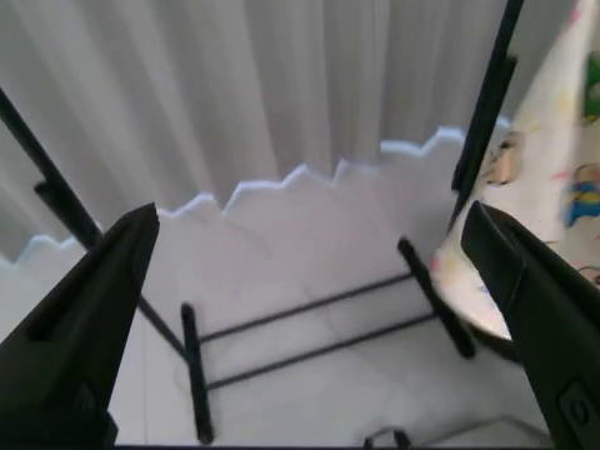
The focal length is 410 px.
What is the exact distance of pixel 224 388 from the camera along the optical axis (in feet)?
3.53

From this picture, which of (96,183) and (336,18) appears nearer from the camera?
(336,18)

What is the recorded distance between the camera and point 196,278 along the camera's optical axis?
1304mm

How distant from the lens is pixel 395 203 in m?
1.44

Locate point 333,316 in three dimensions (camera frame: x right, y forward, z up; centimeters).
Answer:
(9.4, 118.6, -26.7)

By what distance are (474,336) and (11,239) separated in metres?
1.52

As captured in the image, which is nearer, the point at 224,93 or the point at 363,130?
the point at 224,93

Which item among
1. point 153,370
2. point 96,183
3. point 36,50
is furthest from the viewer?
point 96,183

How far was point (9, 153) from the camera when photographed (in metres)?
1.14

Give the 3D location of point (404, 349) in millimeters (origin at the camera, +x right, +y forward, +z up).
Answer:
(282, 1117, -339)

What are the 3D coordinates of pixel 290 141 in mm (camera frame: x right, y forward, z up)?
(-35, 1441, 293)

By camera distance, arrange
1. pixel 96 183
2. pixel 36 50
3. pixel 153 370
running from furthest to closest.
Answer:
1. pixel 96 183
2. pixel 153 370
3. pixel 36 50

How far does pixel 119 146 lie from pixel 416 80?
995 millimetres

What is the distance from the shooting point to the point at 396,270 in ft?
4.16

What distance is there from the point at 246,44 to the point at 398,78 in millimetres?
531

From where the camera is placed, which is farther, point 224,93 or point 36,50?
point 224,93

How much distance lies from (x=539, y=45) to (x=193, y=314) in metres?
1.44

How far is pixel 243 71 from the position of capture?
3.898 ft

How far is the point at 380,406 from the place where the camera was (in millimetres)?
1028

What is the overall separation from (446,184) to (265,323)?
0.81 meters

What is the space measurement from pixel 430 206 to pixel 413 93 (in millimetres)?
395

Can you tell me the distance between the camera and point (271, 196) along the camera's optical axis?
1.50 m

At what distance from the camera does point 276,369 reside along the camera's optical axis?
109.8 cm
